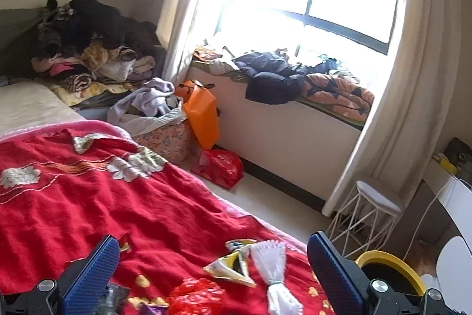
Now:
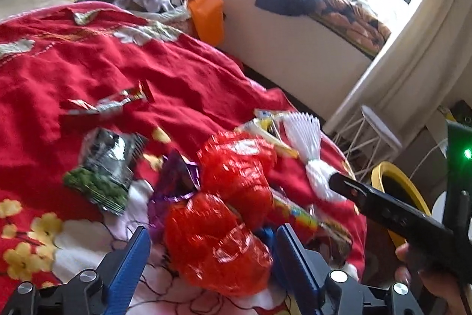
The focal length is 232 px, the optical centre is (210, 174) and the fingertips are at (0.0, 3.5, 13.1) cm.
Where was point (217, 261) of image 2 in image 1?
out of view
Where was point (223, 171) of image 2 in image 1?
out of view
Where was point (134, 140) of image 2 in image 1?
[119, 293]
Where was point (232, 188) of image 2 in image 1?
out of view
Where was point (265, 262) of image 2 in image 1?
out of view
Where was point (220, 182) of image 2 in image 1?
out of view
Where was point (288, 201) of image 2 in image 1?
out of view
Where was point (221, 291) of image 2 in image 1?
out of view
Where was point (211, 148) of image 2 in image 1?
[174, 297]
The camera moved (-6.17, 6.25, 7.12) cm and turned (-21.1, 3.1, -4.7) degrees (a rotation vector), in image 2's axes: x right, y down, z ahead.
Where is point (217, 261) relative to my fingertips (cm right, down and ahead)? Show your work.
Same point in image 1: out of view, so can't triangulate
Depth by eye ≈ 12.2 cm
Right of the camera ≈ 0.4 cm
Down from the camera ≈ 4.8 cm
Offset = (right, down, depth) - fingertips = (0.4, 4.8, 12.2) - (0.0, 3.5, 13.1) = (0.4, 1.3, -0.9) cm
Is that point where the fingertips would close? maybe
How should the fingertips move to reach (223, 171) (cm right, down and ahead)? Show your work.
Same point in image 1: out of view, so can't triangulate
Depth by eye ≈ 15.8 cm
Right of the camera = (x - centre x) × depth / focal length = (223 - 210) × 15.8 / 232 = 0.9 cm
Down from the camera = (y - centre y) × depth / focal length = (171 - 174) × 15.8 / 232 = -0.2 cm
Offset = (right, down, depth) - fingertips = (0.9, -0.2, 15.8) - (0.0, 3.5, 13.1) = (0.9, -3.7, 2.7) cm
Is that point where the fingertips would close? no
